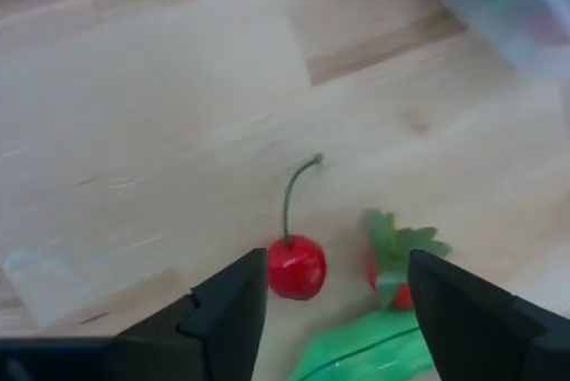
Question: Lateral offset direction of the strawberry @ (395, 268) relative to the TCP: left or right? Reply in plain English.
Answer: To grasp the strawberry @ (395, 268), the jaws have to slide right.

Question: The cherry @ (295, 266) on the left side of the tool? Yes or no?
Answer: Yes

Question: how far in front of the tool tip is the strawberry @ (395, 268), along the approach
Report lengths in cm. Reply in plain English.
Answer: Only counting the approach direction, the strawberry @ (395, 268) is forward of the fingertip plane by 3.3 cm.

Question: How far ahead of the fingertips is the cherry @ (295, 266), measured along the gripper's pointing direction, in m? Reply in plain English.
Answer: The remaining forward travel before the fingers are even with the cherry @ (295, 266) is 0.024 m.

